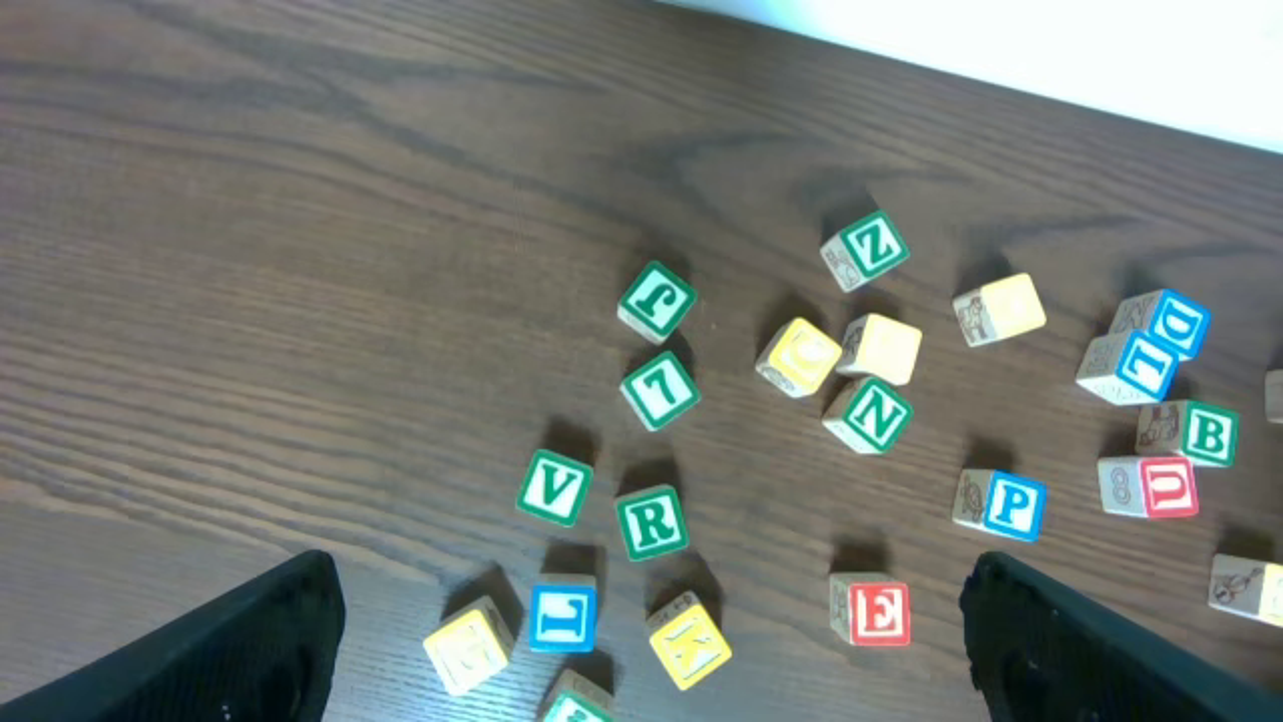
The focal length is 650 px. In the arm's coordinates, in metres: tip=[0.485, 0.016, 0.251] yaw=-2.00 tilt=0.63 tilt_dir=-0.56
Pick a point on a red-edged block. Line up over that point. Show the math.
Red-edged block: pixel (1169, 488)
Going straight down, the gripper lands at: (597, 504)
Error right in the picture ≈ 0.301 m
Error up in the picture ≈ 0.011 m
Picture right, in the arm's axes = (cos(yaw), sin(yaw)) = (cos(-2.00), sin(-2.00)) = (-0.416, -0.909)
Picture up, in the arm's axes = (-sin(yaw), cos(yaw)) = (0.909, -0.416)
Move = error right · picture right + error up · picture up = 0.301 · (-0.416, -0.909) + 0.011 · (0.909, -0.416) = (-0.115, -0.278) m
Goal = tip + move = (0.485, 0.016) + (-0.115, -0.278) = (0.370, -0.262) m
Distance to move = √((-0.115)² + (-0.278)²) = 0.301 m
Lined up before the move (within 0.02 m)? 0.301 ≥ 0.02, so no
